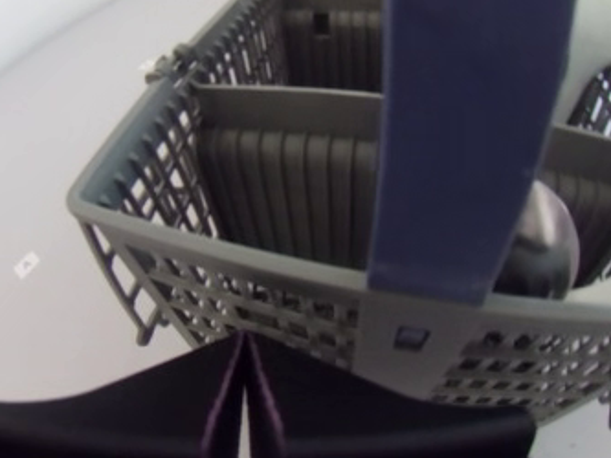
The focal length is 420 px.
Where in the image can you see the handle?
(465,101)

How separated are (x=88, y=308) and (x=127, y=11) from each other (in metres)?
0.471

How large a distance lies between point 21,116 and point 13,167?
95 mm

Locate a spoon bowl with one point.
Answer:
(538, 237)

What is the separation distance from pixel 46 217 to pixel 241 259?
0.220 meters

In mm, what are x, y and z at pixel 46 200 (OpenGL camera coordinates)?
(-183, 21, -256)

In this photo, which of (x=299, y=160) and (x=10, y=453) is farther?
(x=299, y=160)

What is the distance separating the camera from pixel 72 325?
19.2 cm

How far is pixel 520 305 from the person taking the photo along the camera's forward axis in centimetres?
8.7

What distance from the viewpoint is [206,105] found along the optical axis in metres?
0.159

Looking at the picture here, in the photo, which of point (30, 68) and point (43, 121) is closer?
point (43, 121)

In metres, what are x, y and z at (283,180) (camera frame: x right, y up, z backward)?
(-0.009, 0.019, -0.165)

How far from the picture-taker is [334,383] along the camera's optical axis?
64mm

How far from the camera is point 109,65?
1.247ft

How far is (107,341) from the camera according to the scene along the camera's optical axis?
0.185 metres

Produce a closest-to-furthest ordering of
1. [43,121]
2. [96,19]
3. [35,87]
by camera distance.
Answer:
1. [43,121]
2. [35,87]
3. [96,19]

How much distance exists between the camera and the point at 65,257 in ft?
0.726

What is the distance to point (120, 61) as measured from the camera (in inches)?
15.02

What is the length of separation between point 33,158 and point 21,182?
0.094 feet
